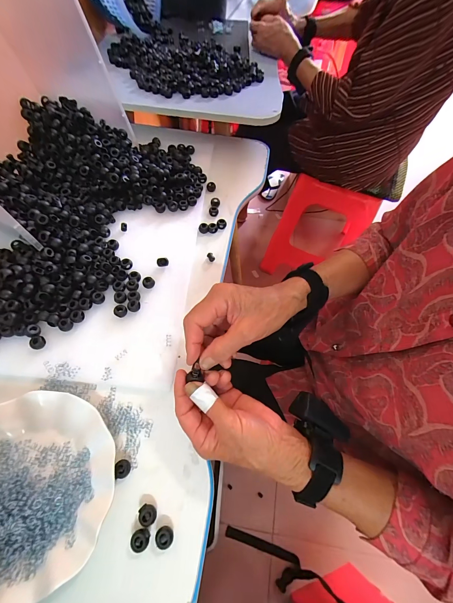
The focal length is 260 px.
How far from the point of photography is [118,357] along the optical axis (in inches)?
13.58

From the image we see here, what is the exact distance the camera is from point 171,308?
1.271ft

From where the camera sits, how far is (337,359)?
0.365 meters

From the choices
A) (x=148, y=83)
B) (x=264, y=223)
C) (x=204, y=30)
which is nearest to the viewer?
(x=148, y=83)

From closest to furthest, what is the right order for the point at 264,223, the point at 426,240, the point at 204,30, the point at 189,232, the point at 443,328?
the point at 443,328 < the point at 426,240 < the point at 189,232 < the point at 204,30 < the point at 264,223

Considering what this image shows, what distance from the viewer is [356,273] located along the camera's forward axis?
33.4 centimetres

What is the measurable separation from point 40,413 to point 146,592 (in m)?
0.213

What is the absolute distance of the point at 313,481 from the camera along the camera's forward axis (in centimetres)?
26.2

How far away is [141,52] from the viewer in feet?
2.046

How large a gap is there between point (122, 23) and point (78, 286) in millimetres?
742

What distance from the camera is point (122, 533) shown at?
0.275 m

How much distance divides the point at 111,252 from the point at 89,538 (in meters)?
0.351

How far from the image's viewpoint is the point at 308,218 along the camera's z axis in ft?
4.460

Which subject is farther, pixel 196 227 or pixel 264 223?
pixel 264 223

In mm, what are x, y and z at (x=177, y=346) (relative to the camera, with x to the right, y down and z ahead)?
(-67, 62, 363)

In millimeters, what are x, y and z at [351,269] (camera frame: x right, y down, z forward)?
(156, -40, 330)

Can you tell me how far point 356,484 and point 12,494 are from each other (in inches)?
13.81

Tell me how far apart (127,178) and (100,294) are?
22.2 centimetres

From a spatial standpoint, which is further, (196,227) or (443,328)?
(196,227)

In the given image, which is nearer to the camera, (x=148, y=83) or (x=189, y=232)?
(x=189, y=232)

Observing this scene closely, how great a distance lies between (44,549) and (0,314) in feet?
0.905

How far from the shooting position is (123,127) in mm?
509

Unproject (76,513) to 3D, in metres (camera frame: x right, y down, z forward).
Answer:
(-0.153, 0.216, 0.269)
